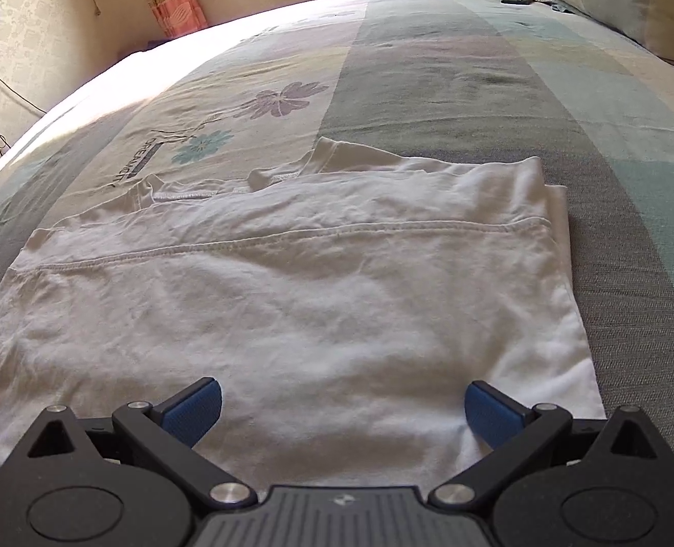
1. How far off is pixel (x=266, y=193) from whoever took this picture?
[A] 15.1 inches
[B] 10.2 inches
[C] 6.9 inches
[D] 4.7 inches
B
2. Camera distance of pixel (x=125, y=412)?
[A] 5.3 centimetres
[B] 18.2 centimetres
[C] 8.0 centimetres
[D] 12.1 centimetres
C
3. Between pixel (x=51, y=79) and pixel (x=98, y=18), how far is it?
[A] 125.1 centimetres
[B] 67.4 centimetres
B
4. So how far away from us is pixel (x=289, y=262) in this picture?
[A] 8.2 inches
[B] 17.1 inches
A
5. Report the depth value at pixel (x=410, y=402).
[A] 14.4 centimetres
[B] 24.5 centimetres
A
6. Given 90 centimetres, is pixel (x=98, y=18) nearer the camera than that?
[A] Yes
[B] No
B
